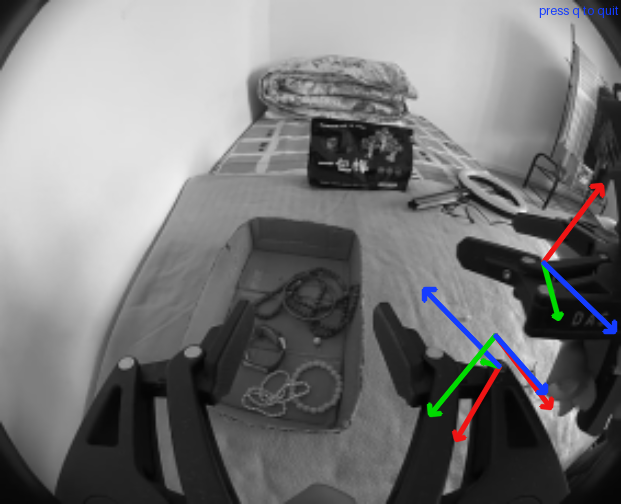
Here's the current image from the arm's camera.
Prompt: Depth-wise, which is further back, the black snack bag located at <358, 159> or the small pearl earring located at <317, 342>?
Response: the black snack bag

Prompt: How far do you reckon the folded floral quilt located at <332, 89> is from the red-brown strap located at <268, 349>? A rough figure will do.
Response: approx. 106 cm

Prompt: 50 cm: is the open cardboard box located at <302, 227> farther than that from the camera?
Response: no

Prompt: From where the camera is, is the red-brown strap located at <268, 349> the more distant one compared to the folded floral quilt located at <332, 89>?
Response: no

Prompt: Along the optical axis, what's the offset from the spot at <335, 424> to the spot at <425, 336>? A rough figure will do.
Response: approx. 8 cm

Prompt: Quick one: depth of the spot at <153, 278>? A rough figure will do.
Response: approx. 33 cm

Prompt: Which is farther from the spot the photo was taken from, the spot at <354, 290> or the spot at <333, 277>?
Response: the spot at <333, 277>

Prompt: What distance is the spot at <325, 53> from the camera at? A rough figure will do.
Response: approx. 113 cm

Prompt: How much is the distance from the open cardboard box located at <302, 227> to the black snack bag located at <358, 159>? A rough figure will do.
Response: approx. 24 cm

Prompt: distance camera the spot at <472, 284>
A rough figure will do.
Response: approx. 33 cm

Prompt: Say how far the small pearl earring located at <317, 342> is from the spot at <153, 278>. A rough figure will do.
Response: approx. 28 cm

